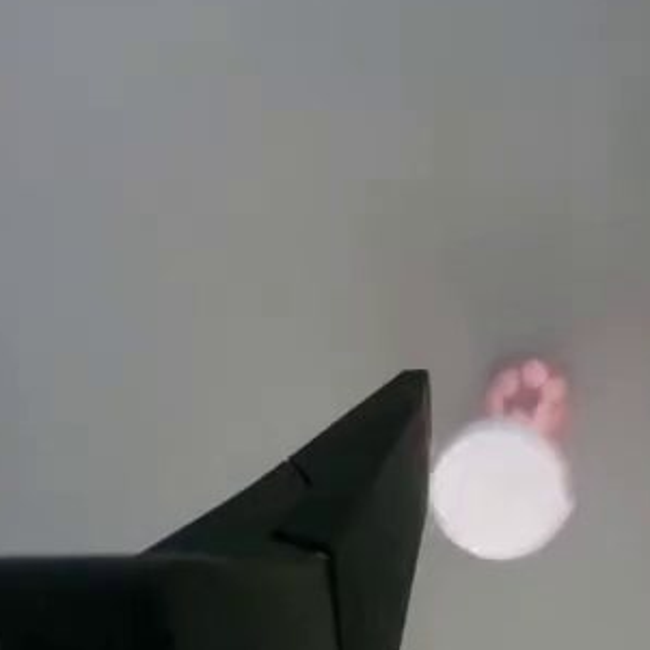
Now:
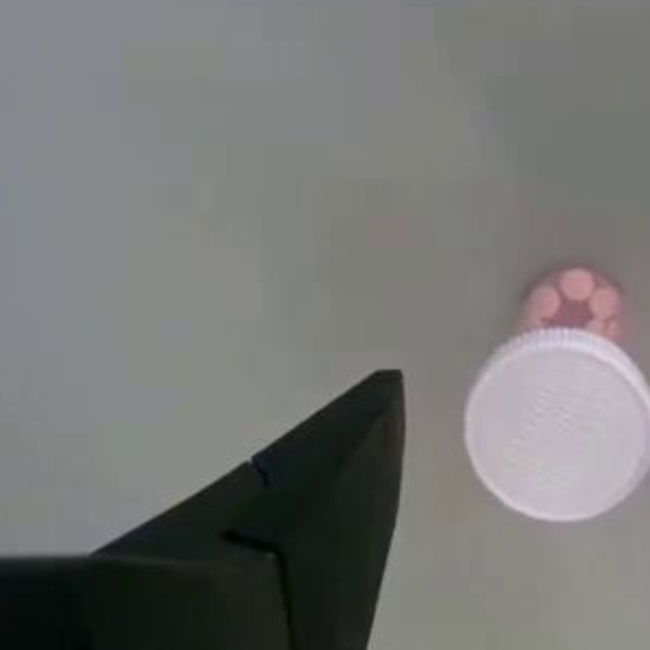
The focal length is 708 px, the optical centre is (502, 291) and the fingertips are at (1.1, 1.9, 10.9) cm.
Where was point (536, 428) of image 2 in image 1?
[486, 490]
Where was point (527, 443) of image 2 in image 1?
[480, 498]
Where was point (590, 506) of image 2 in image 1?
[522, 548]
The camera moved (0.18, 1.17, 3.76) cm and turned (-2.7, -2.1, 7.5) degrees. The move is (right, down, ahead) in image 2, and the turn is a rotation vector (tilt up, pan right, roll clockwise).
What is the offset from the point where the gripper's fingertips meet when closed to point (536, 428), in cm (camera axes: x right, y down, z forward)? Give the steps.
Match in image 1: (486, 490)
Lens distortion: small
Corrected for the turn = (486, 490) rotated by (2.7, 2.1, -7.5) degrees = (536, 453)
Shift in y = 453 - 428 = 25 px
Pixels from centre = 453 - 291 = 162 px
Depth = (focal length × move down - pixels from centre × move ahead) / shift = (708 × 1.17 - 162 × 3.76) / 25 = (828.36 - 609.12) / 25 = 219.24 / 25 = 8.8 cm
Right of the camera = (x - centre x) × depth / focal length = (536 - 502) × 8.8 / 708 = 0.4 cm
Down from the camera = (y - centre y) × depth / focal length = (428 - 291) × 8.8 / 708 = 1.7 cm
From the fingertips = (right, down, depth) - fingertips = (0.4, 1.7, 8.8) - (1.1, 1.9, 10.9) = (-0.7, -0.2, -2.1) cm
Between the fingers? yes
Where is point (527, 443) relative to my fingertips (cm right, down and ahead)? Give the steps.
Match in image 1: (480, 498)
Lens distortion: small
Corrected for the turn = (480, 498) rotated by (2.7, 2.1, -7.5) degrees = (531, 462)
Shift in y = 462 - 443 = 19 px
Pixels from centre = 462 - 291 = 171 px
Depth = (focal length × move down - pixels from centre × move ahead) / shift = (708 × 1.17 - 171 × 3.76) / 19 = (828.36 - 642.96) / 19 = 185.4 / 19 = 9.8 cm
Right of the camera = (x - centre x) × depth / focal length = (527 - 502) × 9.8 / 708 = 0.3 cm
Down from the camera = (y - centre y) × depth / focal length = (443 - 291) × 9.8 / 708 = 2.1 cm
From the fingertips = (right, down, depth) - fingertips = (0.3, 2.1, 9.8) - (1.1, 1.9, 10.9) = (-0.8, 0.2, -1.1) cm
Between the fingers? yes
